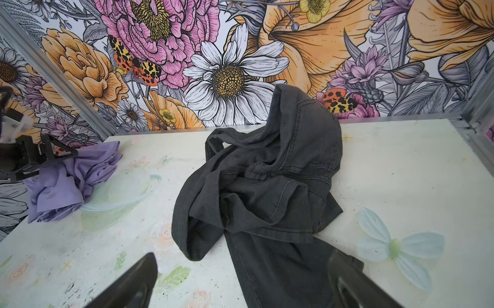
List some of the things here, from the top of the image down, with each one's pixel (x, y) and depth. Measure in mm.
1. purple cloth: [59, 189], 455 mm
2. black denim pants: [266, 189], 282 mm

